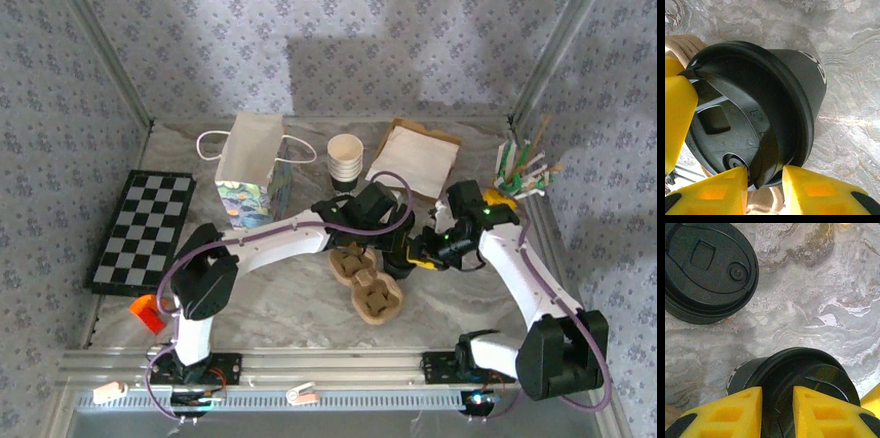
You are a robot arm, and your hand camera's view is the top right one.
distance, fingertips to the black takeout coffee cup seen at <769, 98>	1.7 inches.
